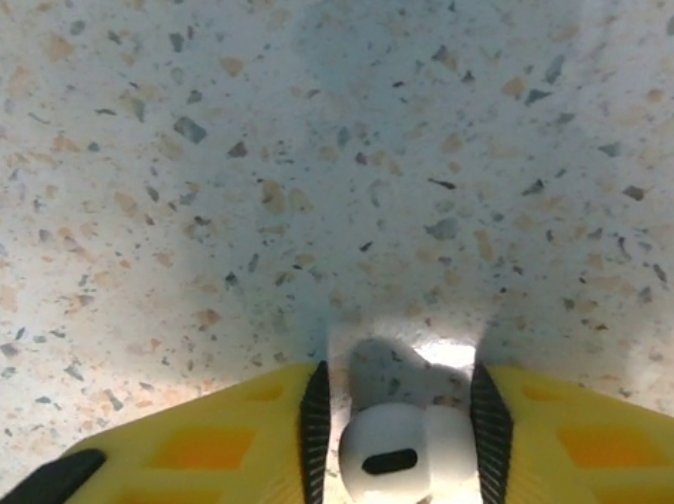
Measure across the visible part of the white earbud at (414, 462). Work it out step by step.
Real size ≈ 2.1 cm
Edge pixels: (339, 462), (475, 462)
Size in the image = 475 - 339 = 136 px
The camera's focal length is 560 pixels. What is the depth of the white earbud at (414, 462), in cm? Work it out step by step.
Depth = focal length · real size / size in the image = 560 · 2.1 / 136 = 8.6 cm
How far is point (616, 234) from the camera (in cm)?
8.0
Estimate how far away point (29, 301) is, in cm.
9.6
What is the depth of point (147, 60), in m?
0.08
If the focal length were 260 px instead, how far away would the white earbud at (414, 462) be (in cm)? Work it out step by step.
Depth = focal length · real size / size in the image = 260 · 2.1 / 136 = 4.0 cm
